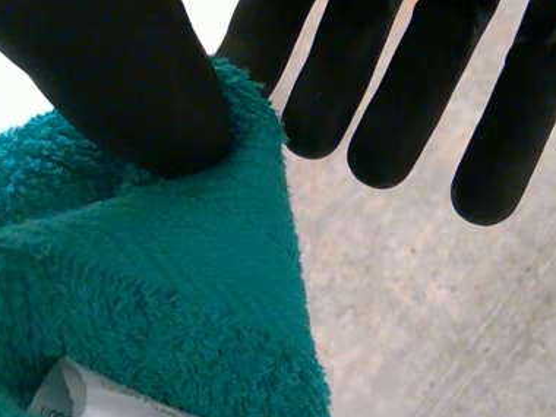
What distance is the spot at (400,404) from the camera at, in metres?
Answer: Somewhere near 0.689 metres.
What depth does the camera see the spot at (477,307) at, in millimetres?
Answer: Depth: 659 millimetres.
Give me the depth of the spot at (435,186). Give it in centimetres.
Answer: Close to 71.9 centimetres.
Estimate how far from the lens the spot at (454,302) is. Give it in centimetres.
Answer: Somewhere near 67.6 centimetres.
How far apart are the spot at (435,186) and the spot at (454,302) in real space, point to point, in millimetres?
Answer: Looks like 146 millimetres.
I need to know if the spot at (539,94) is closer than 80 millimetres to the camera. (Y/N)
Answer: N
